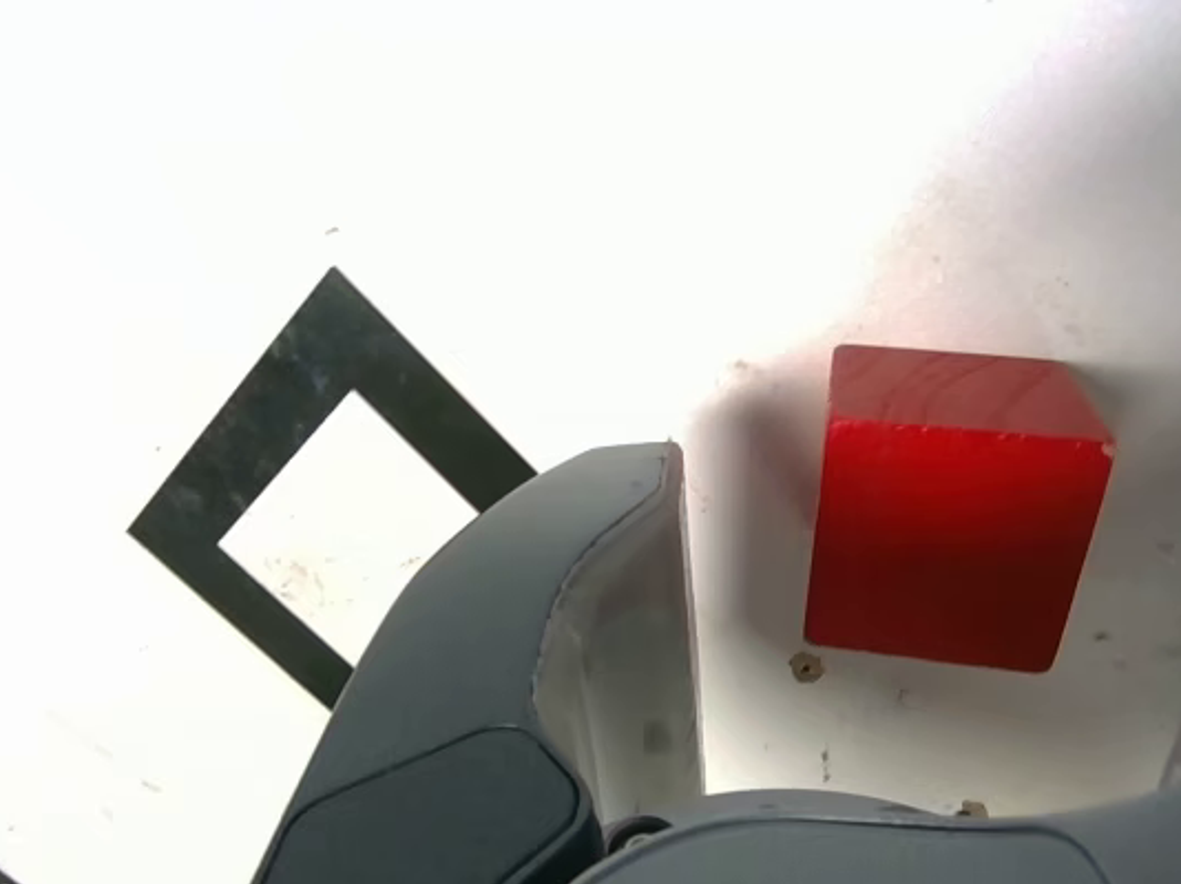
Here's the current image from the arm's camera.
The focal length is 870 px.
Operator: How wide should I open the fingers to get around the red cube at [967, 465]? Give it in m.
Robot: 0.039
